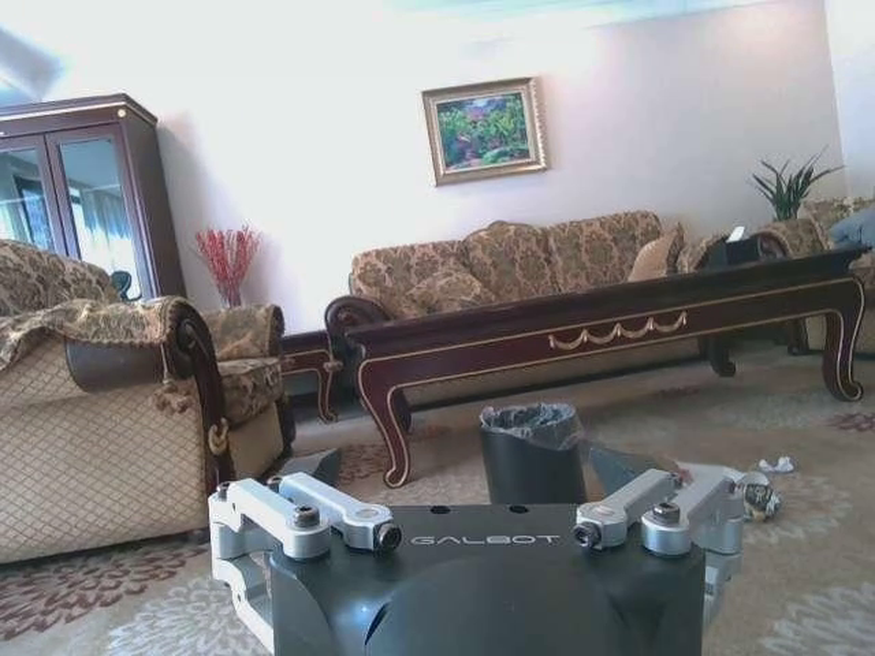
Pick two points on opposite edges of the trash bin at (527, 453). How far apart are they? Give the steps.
Actual span: about 20.5 cm
Edges: (482, 455), (579, 452)
Apparent span = sqrt((579 - 482)^2 + (455 - 452)^2) = 97 px
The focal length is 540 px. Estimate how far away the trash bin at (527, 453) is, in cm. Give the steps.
Depth = focal length * actual span / apparent span = 540 * 20.5 / 97 = 114.1 cm
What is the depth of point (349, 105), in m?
3.655
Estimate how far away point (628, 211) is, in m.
3.819
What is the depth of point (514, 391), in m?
2.906
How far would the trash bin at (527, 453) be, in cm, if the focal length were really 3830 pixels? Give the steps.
Depth = focal length * actual span / apparent span = 3830 * 20.5 / 97 = 809.4 cm
